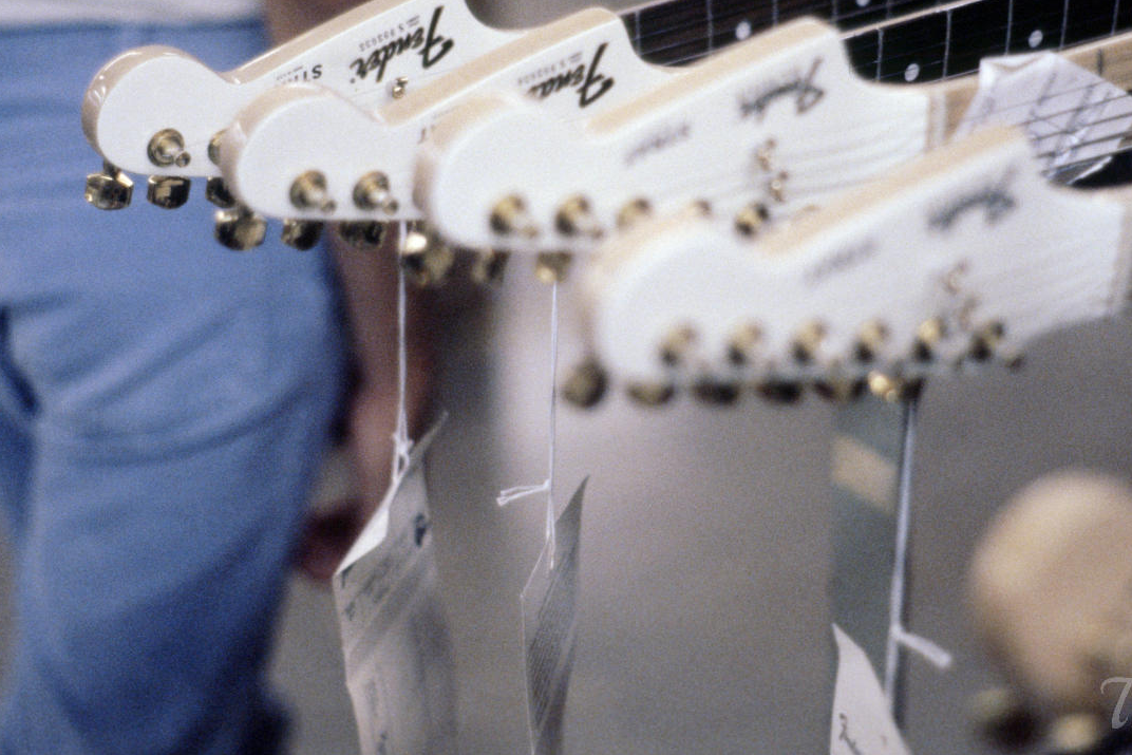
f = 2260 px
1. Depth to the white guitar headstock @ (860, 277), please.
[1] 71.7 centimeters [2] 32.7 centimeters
1
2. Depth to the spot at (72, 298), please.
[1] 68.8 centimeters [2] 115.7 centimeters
2
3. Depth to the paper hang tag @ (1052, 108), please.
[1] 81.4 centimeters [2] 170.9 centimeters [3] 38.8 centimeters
1
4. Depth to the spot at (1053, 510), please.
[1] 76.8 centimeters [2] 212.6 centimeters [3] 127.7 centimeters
1
